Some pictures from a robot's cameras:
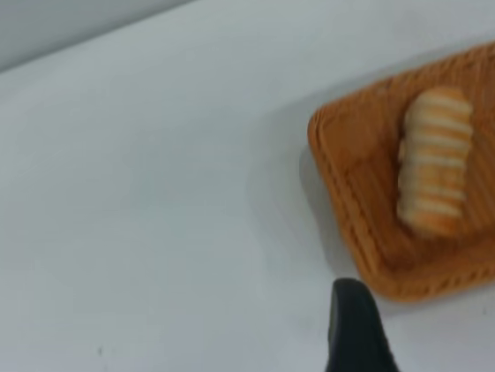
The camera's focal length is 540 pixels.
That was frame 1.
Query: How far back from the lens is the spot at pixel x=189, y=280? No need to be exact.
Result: 55 centimetres
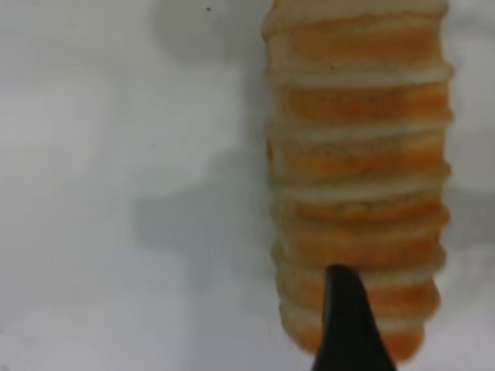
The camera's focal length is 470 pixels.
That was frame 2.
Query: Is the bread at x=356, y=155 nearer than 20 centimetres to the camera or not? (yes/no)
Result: yes
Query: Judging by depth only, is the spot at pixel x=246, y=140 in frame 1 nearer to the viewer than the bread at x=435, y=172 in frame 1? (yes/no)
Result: no
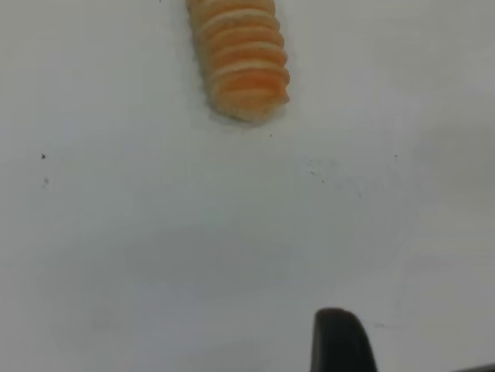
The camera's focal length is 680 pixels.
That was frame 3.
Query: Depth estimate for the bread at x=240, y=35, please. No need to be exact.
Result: 49 centimetres
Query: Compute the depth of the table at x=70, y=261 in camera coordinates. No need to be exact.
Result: 45 centimetres
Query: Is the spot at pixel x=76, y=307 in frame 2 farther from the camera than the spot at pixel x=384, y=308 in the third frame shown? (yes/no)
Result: no
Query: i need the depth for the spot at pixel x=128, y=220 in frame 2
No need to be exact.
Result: 20 centimetres
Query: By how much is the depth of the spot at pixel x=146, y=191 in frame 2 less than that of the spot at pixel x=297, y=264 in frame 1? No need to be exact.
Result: 35 centimetres
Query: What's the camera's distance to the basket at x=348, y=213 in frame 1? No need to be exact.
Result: 47 centimetres
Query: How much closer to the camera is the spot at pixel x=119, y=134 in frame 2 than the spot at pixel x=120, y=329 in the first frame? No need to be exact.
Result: 34 centimetres
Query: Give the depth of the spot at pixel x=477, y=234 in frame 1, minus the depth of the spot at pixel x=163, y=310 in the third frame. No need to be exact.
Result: 9 centimetres
